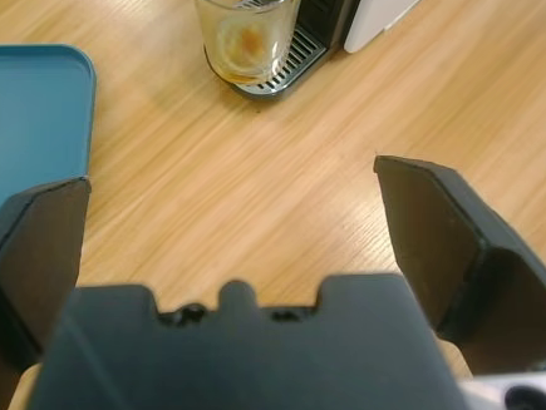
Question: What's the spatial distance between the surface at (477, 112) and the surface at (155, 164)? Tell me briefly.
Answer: As the crow flies, the surface at (477, 112) to the surface at (155, 164) is 269 millimeters.

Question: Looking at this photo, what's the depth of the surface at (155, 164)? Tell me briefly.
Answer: The distance from the camera to the surface at (155, 164) is 300 millimeters.

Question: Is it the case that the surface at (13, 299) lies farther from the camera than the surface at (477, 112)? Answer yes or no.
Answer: No.

